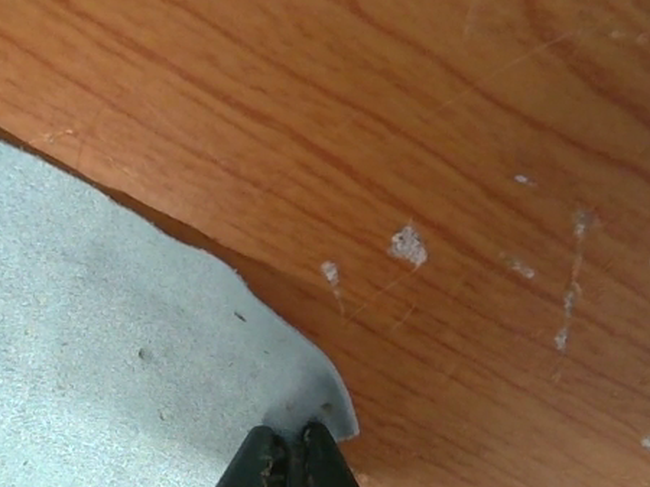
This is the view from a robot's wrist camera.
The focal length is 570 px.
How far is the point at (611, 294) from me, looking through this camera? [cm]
Roughly 8.7 cm
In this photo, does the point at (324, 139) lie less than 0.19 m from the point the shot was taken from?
Yes
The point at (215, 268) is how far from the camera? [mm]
Roughly 86 mm
